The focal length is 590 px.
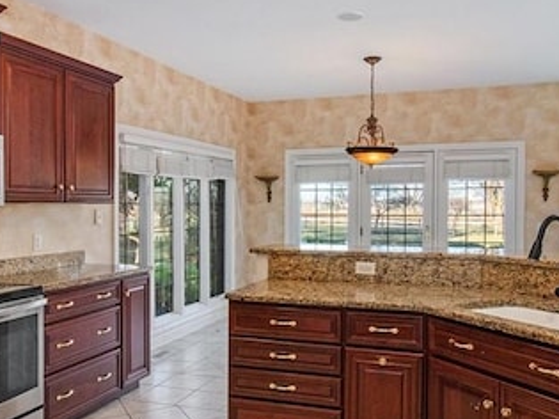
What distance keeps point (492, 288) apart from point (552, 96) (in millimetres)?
3877

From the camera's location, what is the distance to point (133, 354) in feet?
13.5

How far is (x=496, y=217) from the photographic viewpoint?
6.47 meters

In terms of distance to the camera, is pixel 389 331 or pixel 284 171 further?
pixel 284 171

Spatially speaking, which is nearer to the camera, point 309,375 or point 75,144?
point 309,375

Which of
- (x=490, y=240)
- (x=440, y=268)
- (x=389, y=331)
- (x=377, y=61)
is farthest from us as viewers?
(x=490, y=240)

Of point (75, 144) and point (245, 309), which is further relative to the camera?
point (75, 144)

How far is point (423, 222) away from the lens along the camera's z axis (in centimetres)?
672

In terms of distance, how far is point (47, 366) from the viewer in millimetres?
3257

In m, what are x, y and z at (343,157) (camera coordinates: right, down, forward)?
(0.75, -0.61, 7.00)

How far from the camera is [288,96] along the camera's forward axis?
7.02 m

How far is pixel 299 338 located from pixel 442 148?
14.1 ft

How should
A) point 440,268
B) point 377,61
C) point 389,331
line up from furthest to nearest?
point 377,61 → point 440,268 → point 389,331

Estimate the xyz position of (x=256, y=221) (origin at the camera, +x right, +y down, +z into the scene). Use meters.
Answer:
(-0.29, 0.15, 7.27)

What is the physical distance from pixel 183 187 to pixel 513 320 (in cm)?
410

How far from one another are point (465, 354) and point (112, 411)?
2.41m

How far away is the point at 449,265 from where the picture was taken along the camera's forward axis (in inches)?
127

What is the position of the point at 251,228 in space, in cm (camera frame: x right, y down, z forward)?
(-35, 23, 726)

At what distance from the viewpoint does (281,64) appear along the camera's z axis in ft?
18.1

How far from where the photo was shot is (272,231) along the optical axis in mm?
7217

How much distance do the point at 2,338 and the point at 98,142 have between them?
1660mm

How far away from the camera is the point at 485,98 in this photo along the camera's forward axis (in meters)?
6.42

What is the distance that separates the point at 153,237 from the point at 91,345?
1.85 metres
